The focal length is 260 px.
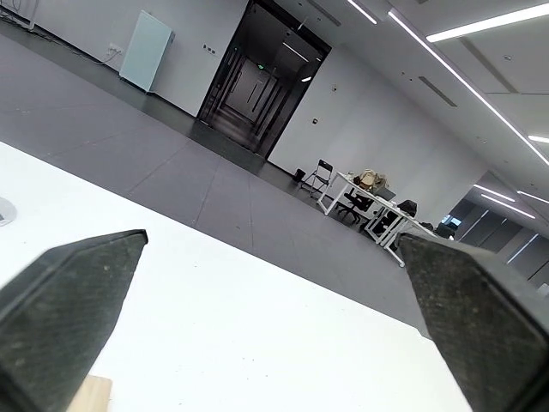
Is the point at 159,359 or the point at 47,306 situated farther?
the point at 159,359

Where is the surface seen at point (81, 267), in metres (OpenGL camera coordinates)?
(-0.047, -0.011, -0.064)

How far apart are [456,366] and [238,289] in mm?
301

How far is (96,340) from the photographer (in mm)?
72

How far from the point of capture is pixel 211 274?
345mm

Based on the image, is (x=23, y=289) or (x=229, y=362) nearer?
(x=23, y=289)

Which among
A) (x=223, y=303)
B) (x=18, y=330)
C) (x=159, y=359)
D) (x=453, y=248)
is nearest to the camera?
(x=18, y=330)

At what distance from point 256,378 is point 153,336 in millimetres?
105

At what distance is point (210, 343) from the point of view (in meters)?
0.259

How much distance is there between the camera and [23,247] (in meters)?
0.236

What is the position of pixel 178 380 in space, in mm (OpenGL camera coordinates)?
(-76, -130, -213)

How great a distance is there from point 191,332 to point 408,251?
0.764ft

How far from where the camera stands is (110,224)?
32.0cm

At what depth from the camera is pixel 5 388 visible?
4.5cm

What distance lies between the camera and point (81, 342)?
0.213ft

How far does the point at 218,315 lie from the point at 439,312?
0.258 meters

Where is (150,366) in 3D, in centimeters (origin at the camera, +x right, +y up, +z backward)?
(-9.9, -11.7, -21.1)

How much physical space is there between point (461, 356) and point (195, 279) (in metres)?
0.295

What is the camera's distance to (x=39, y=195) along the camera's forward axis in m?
0.298

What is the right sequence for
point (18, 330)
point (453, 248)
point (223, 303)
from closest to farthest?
point (18, 330) → point (453, 248) → point (223, 303)

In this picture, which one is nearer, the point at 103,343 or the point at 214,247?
the point at 103,343

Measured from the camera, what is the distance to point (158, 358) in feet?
0.719

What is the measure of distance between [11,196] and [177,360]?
0.817ft
